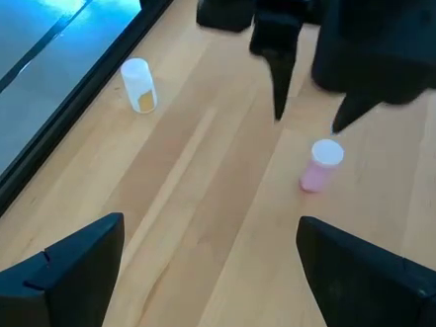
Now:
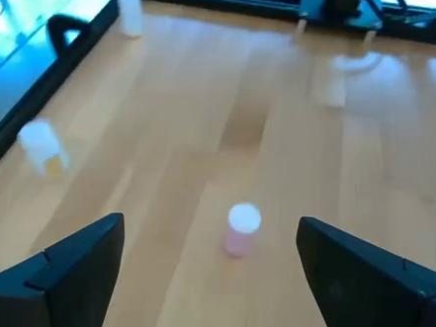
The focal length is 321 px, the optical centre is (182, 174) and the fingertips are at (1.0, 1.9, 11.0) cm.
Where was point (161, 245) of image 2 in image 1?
[239, 181]
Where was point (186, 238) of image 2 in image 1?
[263, 174]
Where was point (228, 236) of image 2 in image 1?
[307, 172]
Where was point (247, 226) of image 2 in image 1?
[330, 159]
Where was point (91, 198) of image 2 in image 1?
[177, 134]
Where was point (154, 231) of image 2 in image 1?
[233, 167]
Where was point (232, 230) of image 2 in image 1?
[314, 163]
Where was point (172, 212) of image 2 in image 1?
[251, 151]
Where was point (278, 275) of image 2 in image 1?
[351, 212]
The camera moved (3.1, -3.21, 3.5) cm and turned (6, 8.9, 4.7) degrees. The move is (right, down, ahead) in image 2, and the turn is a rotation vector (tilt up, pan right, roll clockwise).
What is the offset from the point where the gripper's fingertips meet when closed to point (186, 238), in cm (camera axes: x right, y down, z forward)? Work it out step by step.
Same point in image 1: (263, 174)
Lens distortion: small
With the camera's turn undone = (263, 174) rotated by (-6, -8.9, -4.7) degrees = (213, 203)
Shift in y = 203 - 238 = -35 px
Pixels from centre = 203 - 174 = 29 px
Depth = (focal length * move down - pixels from centre * move ahead) / shift = (321 * (-3.21) - 29 * 3.5) / (-35) = (-1030.41 - 101.5) / (-35) = -1131.91 / (-35) = 32.3 cm
Right of the camera = (x - centre x) * depth / focal length = (186 - 182) * 32.3 / 321 = 0.4 cm
Down from the camera = (y - centre y) * depth / focal length = (238 - 174) * 32.3 / 321 = 6.4 cm
From the fingertips = (right, down, depth) - fingertips = (0.4, 6.4, 32.3) - (1.0, 1.9, 11.0) = (-0.6, 4.5, 21.3) cm
Between the fingers? no
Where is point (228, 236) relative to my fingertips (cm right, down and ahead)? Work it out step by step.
Same point in image 1: (307, 172)
Lens distortion: small
With the camera's turn undone = (307, 172) rotated by (-6, -8.9, -4.7) degrees = (254, 197)
Shift in y = 197 - 236 = -39 px
Pixels from centre = 197 - 174 = 23 px
Depth = (focal length * move down - pixels from centre * move ahead) / shift = (321 * (-3.21) - 23 * 3.5) / (-39) = (-1030.41 - 80.5) / (-39) = -1110.91 / (-39) = 28.5 cm
Right of the camera = (x - centre x) * depth / focal length = (228 - 182) * 28.5 / 321 = 4.1 cm
Down from the camera = (y - centre y) * depth / focal length = (236 - 174) * 28.5 / 321 = 5.5 cm
From the fingertips = (right, down, depth) - fingertips = (4.1, 5.5, 28.5) - (1.0, 1.9, 11.0) = (3.1, 3.6, 17.5) cm
Between the fingers? no
